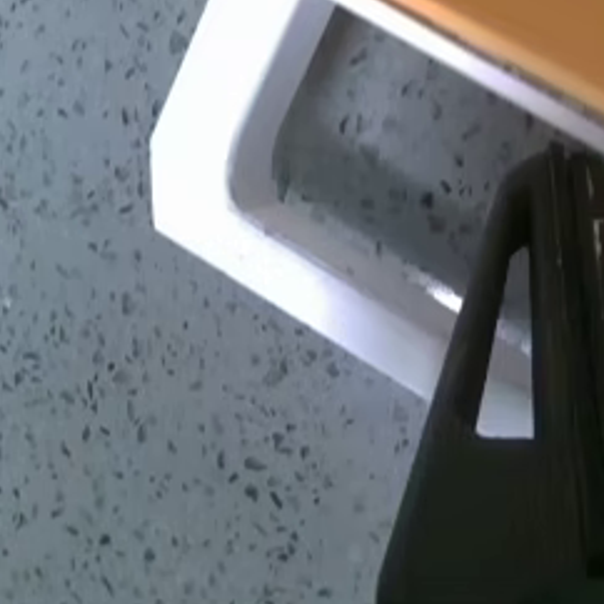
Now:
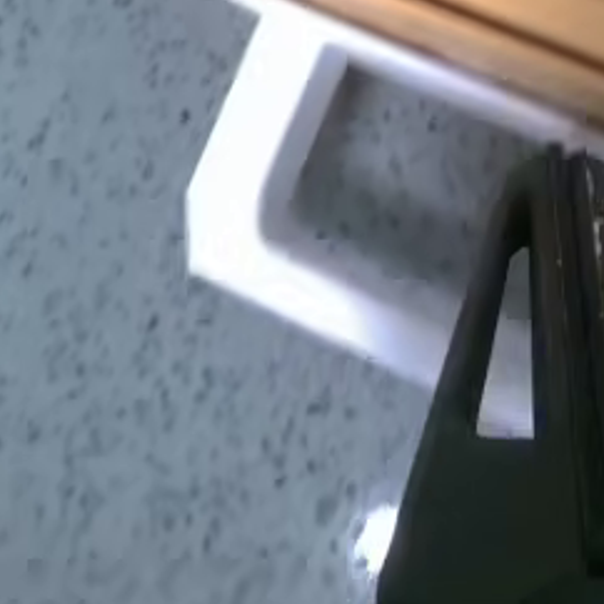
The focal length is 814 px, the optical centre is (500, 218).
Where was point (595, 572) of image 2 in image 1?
on the gripper
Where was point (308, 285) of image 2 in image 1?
moved
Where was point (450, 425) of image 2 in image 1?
on the gripper
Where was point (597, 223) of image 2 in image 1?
on the gripper
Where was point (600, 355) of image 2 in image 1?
on the gripper
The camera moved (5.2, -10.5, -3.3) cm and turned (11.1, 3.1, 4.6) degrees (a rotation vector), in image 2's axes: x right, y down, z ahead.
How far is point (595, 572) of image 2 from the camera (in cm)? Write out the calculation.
Same point in image 1: it moves with the camera, so can't triangulate
Depth ≈ 6.6 cm
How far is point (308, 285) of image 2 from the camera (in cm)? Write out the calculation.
Same point in image 1: it moved, so can't triangulate
Depth ≈ 15.9 cm
